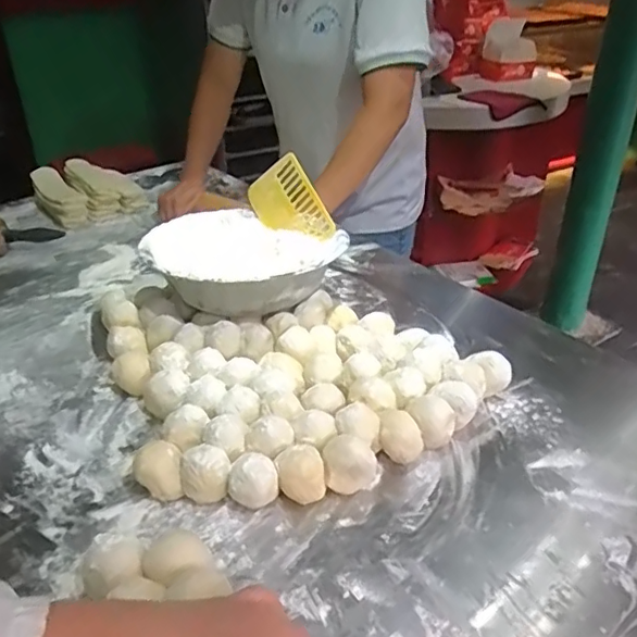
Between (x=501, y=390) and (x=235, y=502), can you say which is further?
(x=501, y=390)

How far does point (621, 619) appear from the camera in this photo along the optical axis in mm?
515

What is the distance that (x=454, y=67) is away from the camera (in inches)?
93.40

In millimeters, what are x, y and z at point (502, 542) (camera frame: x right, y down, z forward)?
(172, 210, 571)

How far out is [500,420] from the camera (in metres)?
0.72

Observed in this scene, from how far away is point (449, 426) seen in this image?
662 millimetres

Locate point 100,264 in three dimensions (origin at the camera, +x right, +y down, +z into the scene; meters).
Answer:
(-0.384, -0.095, 1.076)

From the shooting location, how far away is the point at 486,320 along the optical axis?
0.91m

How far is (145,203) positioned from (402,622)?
40.33 inches

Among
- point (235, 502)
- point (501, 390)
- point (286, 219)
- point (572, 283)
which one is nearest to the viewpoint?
point (235, 502)

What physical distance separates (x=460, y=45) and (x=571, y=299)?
41.54 inches

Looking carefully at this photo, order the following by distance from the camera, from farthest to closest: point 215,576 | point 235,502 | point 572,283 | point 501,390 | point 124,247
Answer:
point 572,283 → point 124,247 → point 501,390 → point 235,502 → point 215,576

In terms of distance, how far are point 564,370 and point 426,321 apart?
20.2 centimetres

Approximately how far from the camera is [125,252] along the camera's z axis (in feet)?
3.62

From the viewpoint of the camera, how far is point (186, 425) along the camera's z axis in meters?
0.65

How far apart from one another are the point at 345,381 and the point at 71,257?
656mm

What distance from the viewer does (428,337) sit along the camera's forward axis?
77.0 centimetres

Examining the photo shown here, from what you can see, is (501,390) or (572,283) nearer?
(501,390)

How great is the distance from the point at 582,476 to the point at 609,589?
0.13 m

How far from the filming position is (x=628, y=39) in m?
1.83

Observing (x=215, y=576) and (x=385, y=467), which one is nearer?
(x=215, y=576)

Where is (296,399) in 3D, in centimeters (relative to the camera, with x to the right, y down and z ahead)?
(-2.5, 8.9, 67.2)

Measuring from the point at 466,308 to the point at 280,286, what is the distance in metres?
0.32
